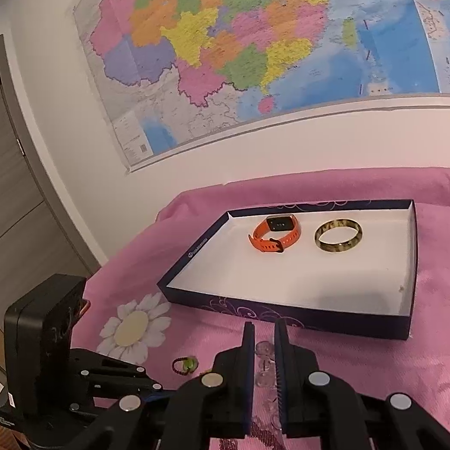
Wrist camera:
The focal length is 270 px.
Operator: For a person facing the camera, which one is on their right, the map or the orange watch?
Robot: the map
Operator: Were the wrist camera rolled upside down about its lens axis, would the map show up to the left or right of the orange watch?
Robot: right
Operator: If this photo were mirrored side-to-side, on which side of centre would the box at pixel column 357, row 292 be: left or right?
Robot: left
